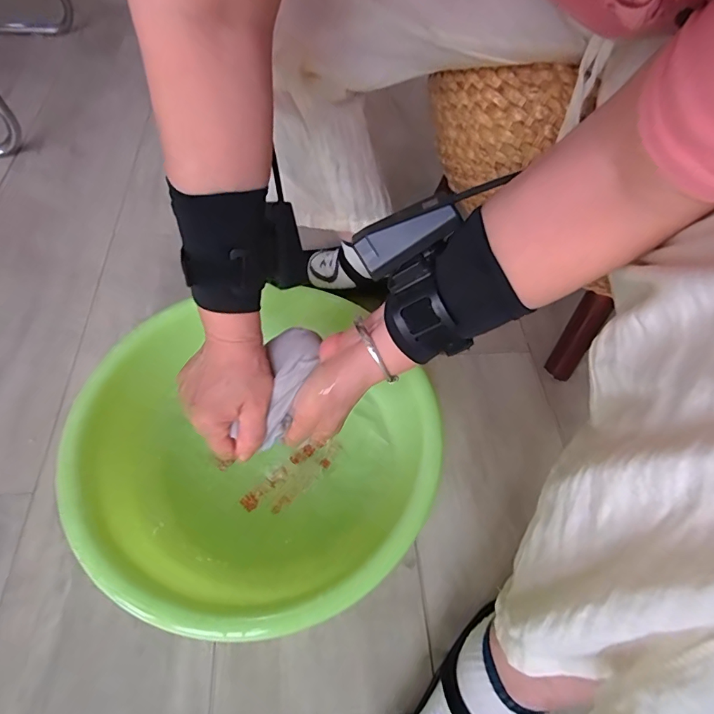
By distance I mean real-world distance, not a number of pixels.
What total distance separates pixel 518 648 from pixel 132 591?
0.276m

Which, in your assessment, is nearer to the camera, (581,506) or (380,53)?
(581,506)

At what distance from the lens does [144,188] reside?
0.731m

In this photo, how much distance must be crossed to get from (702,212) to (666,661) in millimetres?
199

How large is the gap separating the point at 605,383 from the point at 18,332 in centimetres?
66.6

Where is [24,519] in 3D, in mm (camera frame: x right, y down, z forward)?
(-345, 168, 462)

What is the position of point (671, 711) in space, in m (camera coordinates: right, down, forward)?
(0.128, 0.144, 0.181)

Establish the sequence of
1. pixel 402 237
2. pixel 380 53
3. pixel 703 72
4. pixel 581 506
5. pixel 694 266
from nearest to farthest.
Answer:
pixel 703 72 < pixel 694 266 < pixel 581 506 < pixel 402 237 < pixel 380 53

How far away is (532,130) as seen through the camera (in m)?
0.383

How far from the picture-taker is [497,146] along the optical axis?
1.353ft

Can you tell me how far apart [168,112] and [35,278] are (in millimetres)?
517

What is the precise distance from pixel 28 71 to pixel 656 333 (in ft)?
3.880

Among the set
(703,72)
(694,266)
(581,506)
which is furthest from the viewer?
(581,506)

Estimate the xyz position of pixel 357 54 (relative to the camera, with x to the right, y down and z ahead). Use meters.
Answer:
(0.000, -0.256, 0.377)

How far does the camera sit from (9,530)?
18.00 inches

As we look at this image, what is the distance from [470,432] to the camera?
561 millimetres

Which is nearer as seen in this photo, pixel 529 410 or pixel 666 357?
pixel 666 357

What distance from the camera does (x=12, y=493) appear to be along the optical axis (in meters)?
0.473

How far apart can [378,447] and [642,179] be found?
1.234ft

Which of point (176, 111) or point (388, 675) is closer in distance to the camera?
point (176, 111)

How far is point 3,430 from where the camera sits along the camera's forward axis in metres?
0.509

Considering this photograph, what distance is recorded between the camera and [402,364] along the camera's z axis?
322 mm

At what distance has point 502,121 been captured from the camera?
1.309 feet
